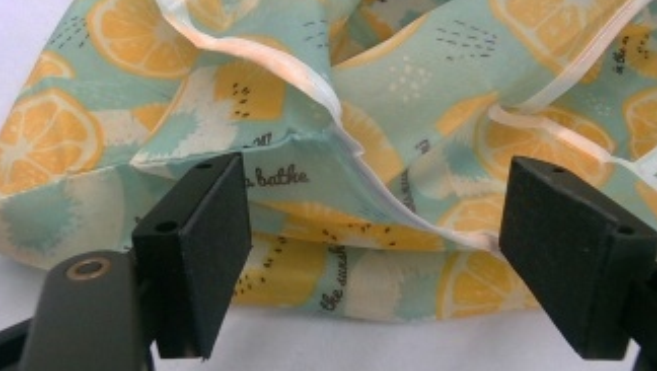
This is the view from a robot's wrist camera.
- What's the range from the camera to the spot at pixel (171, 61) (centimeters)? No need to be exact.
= 16
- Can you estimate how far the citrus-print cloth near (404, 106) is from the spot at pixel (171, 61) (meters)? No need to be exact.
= 0.09
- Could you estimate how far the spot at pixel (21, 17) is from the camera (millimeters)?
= 191
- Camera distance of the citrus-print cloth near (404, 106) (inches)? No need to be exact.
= 5
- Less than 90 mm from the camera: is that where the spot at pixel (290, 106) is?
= No.
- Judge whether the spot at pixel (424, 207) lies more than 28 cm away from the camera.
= No.
